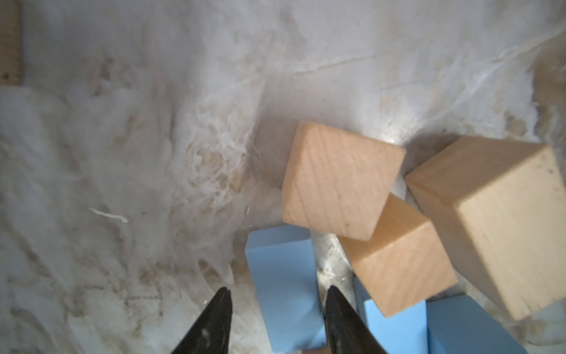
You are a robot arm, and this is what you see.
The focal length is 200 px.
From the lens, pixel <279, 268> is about 0.086 meters away.
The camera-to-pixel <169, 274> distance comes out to 0.104 meters.
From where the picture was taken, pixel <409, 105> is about 0.081 meters away.
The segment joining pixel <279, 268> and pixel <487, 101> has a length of 0.108 meters.
